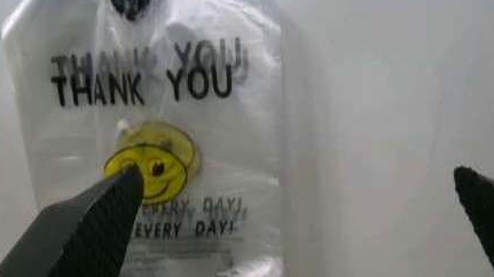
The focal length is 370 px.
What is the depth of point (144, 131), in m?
0.46
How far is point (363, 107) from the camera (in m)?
0.50
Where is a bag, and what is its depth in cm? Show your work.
Location: (171, 93)
Edge pixels: (21, 120), (280, 119)
Apparent size = √((280 − 21)² + (120 − 119)²) = 259 px
Physical size ≈ 32.7 cm
Depth = focal length × physical size / apparent size = 370 × 32.7 / 259 = 46.7 cm
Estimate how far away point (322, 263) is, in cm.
54.9
